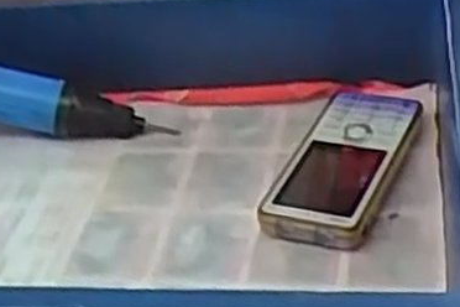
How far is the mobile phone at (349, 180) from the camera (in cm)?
51.3
